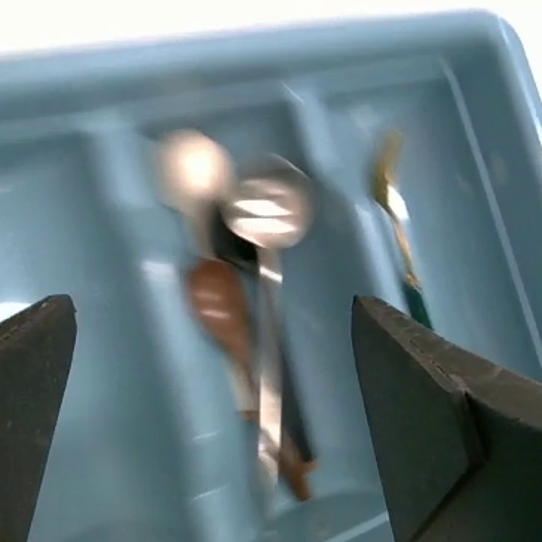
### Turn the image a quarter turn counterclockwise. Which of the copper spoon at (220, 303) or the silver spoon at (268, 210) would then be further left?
the silver spoon

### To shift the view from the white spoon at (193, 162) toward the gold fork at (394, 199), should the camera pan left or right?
right

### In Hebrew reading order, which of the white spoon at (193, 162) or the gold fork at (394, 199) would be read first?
the gold fork

